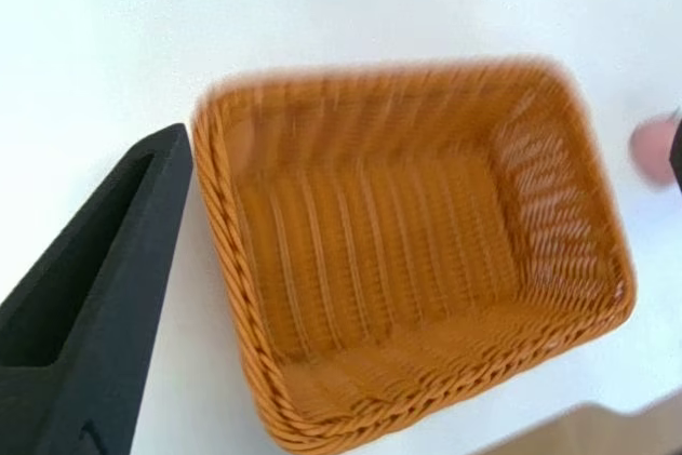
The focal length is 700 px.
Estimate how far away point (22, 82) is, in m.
0.405
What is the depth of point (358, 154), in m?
0.500
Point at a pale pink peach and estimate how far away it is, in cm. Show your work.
Pixel: (653, 148)
Edge pixels: (649, 185), (656, 117)
Apparent size = √((656 − 649)² + (185 − 117)²) = 68 px
Actual size ≈ 7.0 cm
Depth = focal length × actual size / apparent size = 700 × 7.0 / 68 = 72.1 cm
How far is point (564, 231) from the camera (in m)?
0.520
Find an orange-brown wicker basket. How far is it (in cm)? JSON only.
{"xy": [401, 237], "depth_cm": 50.6}
